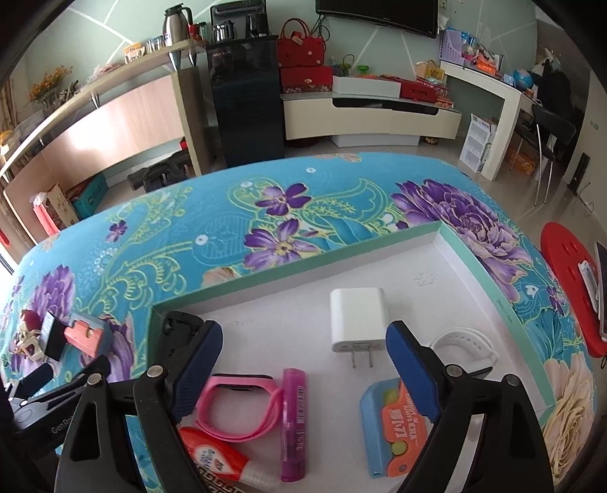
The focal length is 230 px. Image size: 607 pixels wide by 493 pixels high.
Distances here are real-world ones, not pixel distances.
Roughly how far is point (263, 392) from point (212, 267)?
13.1 centimetres

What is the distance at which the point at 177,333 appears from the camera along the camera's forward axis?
0.491ft

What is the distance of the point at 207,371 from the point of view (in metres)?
0.086

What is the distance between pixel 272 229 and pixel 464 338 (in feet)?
0.704

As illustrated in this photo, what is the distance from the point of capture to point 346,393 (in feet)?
0.469

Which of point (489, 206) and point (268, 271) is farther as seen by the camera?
point (489, 206)

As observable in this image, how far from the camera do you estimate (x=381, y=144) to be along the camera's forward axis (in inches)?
51.81

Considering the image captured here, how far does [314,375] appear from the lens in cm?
15.4

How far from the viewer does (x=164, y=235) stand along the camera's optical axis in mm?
247

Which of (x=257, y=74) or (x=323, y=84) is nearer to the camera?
(x=257, y=74)

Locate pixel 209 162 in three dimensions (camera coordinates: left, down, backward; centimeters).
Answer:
(48.6, -51.2, -107.1)

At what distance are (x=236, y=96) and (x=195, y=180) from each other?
860 millimetres

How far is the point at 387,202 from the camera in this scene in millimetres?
268

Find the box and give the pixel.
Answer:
[489, 273]

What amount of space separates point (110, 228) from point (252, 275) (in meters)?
0.272

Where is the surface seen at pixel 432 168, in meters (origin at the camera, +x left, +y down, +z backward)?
(-0.223, -0.159, -0.331)

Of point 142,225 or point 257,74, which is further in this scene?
point 257,74

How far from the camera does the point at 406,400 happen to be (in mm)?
117
